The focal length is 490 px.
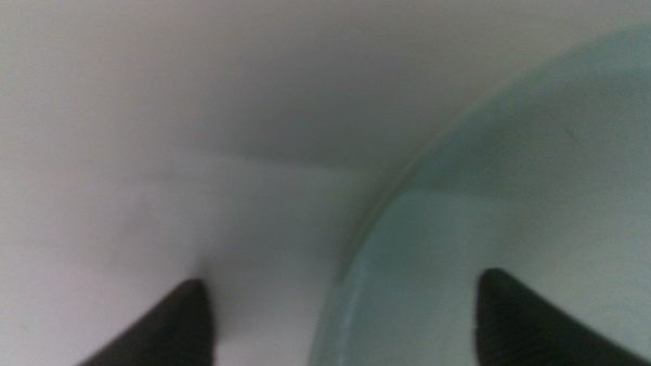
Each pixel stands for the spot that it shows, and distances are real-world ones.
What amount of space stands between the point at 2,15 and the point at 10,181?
3.6 centimetres

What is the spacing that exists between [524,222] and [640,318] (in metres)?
0.051

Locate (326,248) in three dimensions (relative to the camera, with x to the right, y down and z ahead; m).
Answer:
(0.000, 0.017, 0.128)

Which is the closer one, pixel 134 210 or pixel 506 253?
pixel 134 210

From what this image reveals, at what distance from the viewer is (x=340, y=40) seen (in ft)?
0.393

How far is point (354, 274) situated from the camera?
13.0 cm

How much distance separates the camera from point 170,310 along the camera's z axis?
0.100 metres

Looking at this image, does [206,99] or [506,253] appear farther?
[506,253]

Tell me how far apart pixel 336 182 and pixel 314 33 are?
37mm

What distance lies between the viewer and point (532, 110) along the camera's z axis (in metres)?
0.133

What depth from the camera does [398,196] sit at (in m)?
0.129

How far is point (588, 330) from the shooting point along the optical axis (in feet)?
0.287

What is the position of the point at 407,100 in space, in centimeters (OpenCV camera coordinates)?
(2.1, -2.1, 12.5)

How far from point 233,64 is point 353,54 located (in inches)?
1.15

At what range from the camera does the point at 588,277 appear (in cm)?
14.2

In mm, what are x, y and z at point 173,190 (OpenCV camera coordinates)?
(-36, 2, 118)

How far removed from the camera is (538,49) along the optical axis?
0.421 feet

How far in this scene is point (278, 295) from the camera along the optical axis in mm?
127

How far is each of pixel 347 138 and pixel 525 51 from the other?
0.170ft

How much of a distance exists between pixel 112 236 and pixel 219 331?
0.036 meters
